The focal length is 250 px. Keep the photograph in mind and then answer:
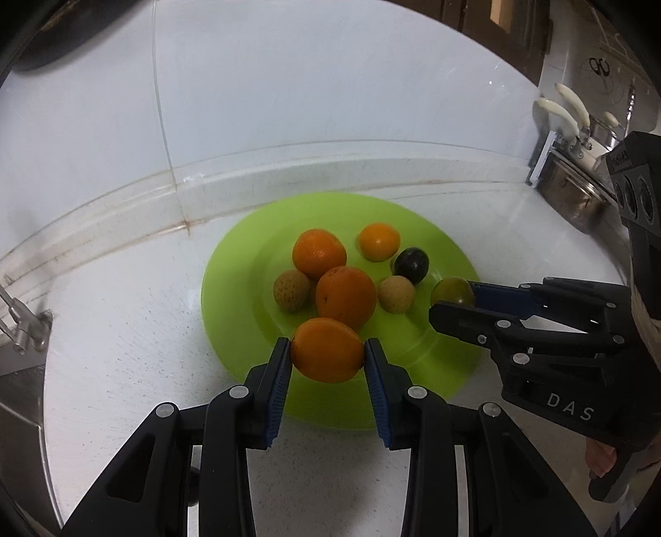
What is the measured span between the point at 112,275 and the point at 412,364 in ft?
0.915

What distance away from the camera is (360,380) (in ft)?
0.462

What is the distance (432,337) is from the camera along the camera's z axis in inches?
6.51

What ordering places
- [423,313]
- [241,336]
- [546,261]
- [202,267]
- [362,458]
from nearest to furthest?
[362,458] → [241,336] → [423,313] → [202,267] → [546,261]

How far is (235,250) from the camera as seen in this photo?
19.4cm

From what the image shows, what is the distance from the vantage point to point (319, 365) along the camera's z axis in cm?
10.5

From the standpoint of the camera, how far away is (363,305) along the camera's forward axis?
0.150 m

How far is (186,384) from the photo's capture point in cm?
13.7

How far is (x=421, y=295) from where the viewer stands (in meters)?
0.193

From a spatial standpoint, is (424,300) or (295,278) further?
(424,300)

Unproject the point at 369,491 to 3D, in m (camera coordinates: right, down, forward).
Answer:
(0.023, 0.119, 0.105)

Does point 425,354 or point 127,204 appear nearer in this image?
point 425,354

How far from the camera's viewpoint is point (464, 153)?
0.337 metres

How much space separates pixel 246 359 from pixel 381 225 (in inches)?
5.67

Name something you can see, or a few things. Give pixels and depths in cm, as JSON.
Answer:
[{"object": "orange fruit", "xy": [327, 350], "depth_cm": 10.6}, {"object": "green plate", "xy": [455, 256], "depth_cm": 20.9}, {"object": "dark plum", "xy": [410, 265], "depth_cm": 18.7}, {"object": "white counter", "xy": [124, 351], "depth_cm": 14.2}]

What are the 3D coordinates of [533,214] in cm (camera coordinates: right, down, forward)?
(38.7, -12.5, 35.1)

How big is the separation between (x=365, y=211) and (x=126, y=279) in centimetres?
24.6

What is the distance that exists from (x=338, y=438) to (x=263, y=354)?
0.067 metres
